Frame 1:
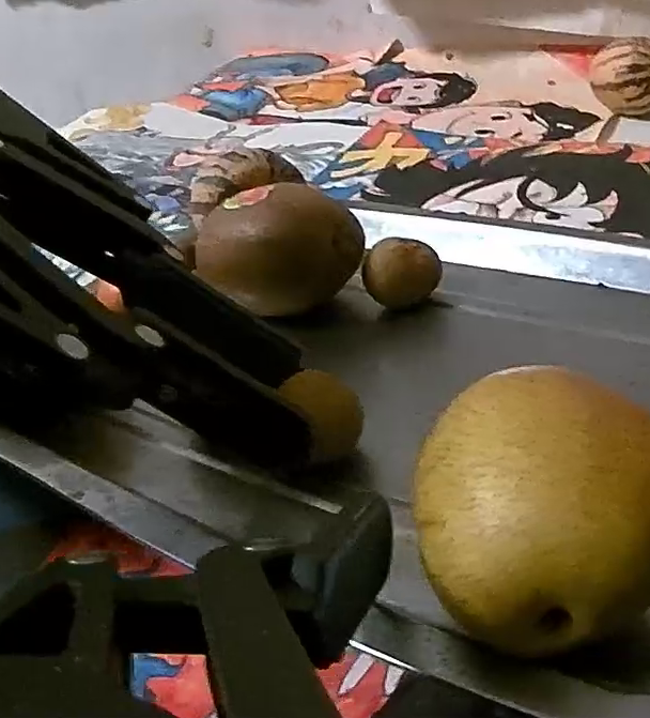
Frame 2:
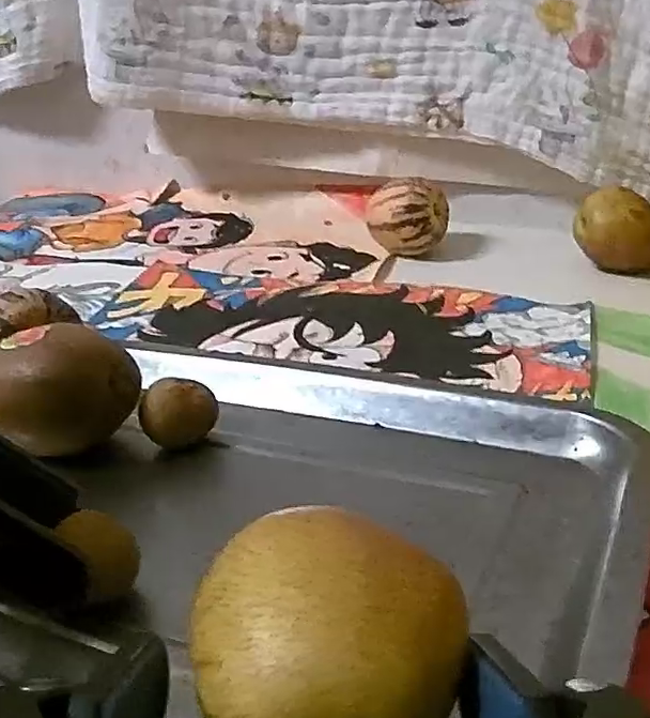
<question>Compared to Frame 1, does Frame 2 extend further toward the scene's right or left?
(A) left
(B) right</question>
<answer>(B)</answer>
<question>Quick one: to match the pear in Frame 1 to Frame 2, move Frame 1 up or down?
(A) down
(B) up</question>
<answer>(A)</answer>
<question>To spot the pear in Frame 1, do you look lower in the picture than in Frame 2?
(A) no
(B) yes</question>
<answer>(A)</answer>
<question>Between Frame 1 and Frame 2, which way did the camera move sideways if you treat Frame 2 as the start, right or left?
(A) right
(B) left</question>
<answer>(B)</answer>
